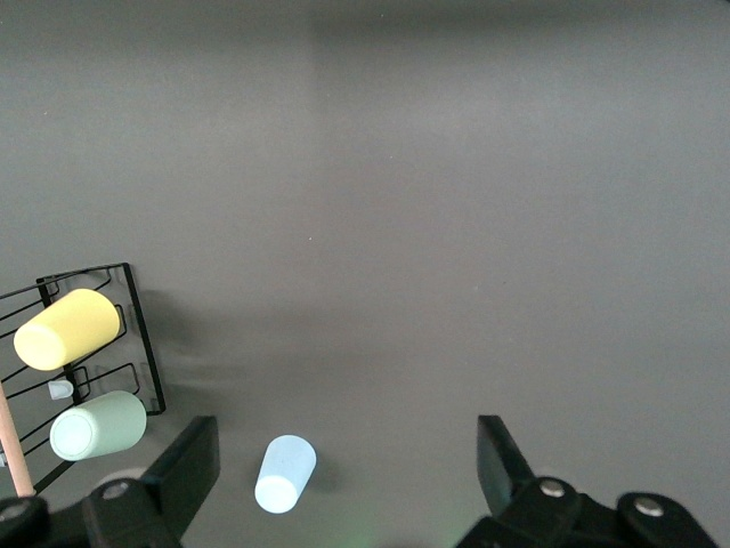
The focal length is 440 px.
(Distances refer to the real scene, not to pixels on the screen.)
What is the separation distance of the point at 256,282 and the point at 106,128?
274 millimetres

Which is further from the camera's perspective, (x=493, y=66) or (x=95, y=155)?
(x=95, y=155)

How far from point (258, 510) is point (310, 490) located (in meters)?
0.093

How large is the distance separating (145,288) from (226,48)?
33.3cm

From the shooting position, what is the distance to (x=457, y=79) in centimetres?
52.5

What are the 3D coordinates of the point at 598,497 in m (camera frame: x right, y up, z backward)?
(0.337, -0.324, -0.640)

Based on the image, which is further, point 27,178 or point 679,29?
point 27,178

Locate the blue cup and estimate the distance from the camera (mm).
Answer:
(285, 474), 576 mm

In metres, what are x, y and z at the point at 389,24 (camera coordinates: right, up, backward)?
(0.025, 0.296, -0.516)

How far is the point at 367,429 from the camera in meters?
0.638

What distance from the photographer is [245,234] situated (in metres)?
0.583

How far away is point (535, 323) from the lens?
0.587 metres

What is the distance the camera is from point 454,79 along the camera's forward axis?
1.724 feet

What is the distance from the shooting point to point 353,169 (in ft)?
1.823

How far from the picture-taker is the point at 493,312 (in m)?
0.587

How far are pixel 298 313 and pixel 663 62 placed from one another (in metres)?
0.540

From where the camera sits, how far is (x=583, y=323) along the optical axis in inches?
22.97

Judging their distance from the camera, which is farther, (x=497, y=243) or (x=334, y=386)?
(x=334, y=386)
